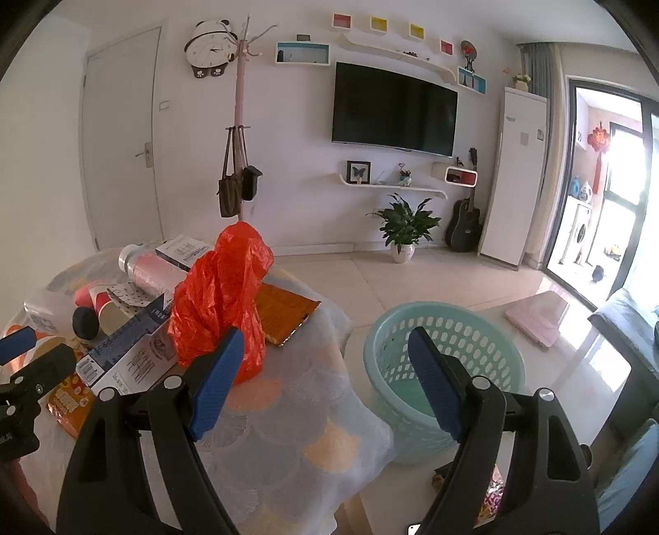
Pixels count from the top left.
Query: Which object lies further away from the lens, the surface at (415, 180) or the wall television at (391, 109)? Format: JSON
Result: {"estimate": "surface at (415, 180)"}
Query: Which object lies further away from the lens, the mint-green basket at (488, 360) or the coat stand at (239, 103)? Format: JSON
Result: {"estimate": "coat stand"}
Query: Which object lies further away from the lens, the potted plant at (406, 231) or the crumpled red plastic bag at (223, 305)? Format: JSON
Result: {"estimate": "potted plant"}
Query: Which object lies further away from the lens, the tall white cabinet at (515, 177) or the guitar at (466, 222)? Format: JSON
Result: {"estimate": "guitar"}
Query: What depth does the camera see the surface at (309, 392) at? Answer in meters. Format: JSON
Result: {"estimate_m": 0.207}
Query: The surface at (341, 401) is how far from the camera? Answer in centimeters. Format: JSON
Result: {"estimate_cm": 20.7}
